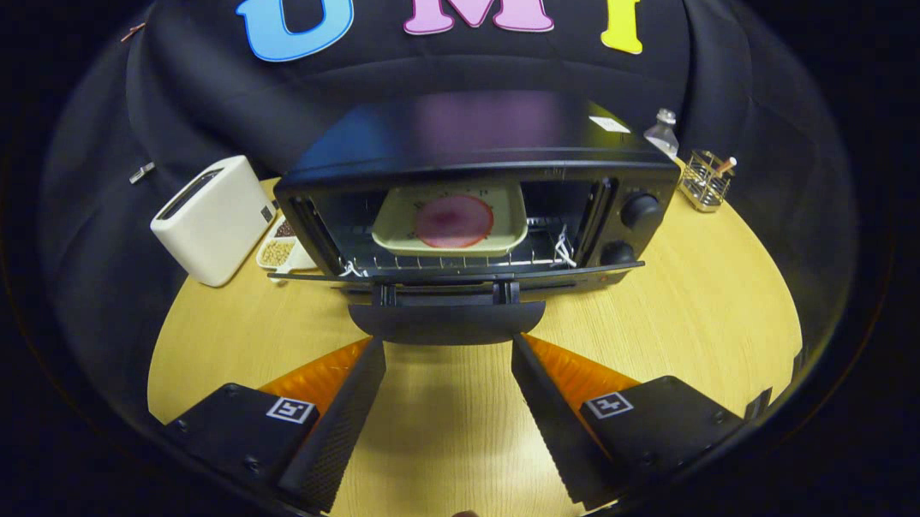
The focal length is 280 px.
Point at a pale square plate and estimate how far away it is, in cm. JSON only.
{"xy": [403, 233], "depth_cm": 27.6}
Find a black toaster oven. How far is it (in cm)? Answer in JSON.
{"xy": [480, 167], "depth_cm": 15.6}
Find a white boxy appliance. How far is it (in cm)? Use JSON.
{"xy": [214, 219], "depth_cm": 29.7}
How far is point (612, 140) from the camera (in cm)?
17.6
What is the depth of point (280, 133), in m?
0.612
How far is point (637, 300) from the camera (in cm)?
25.7
